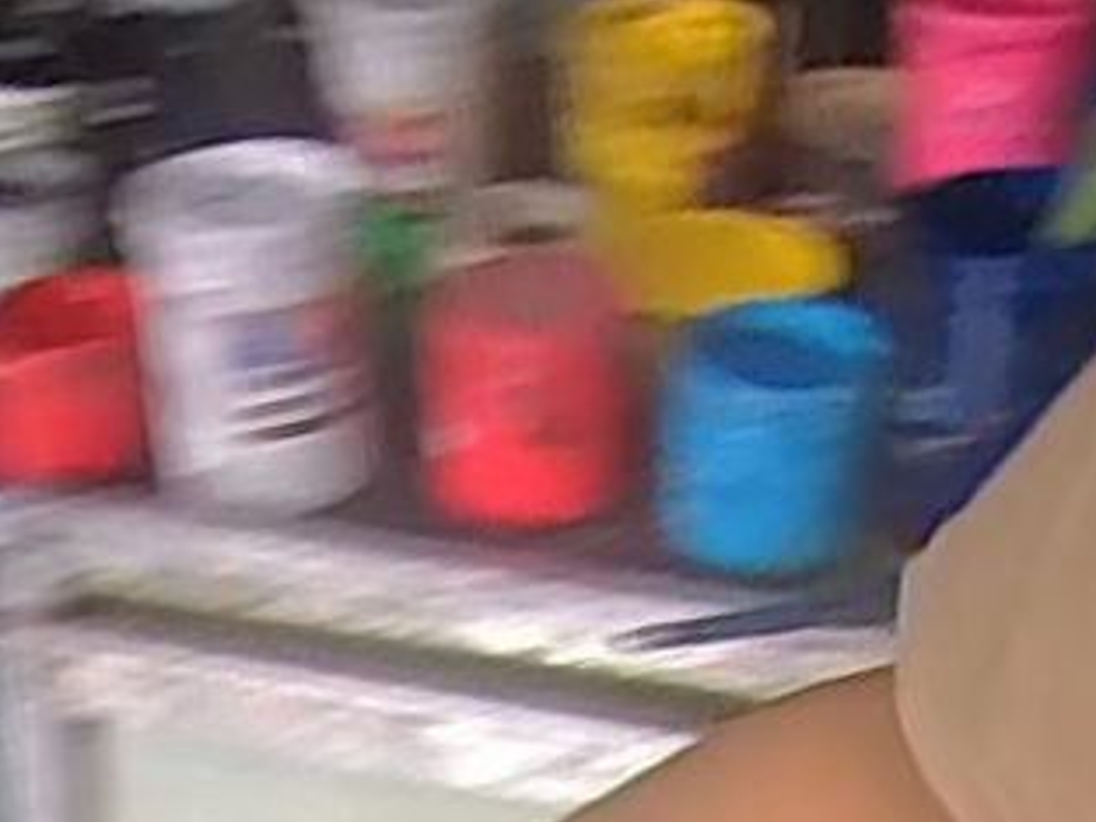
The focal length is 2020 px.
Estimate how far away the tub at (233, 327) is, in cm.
94.1
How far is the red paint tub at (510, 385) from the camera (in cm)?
96.8
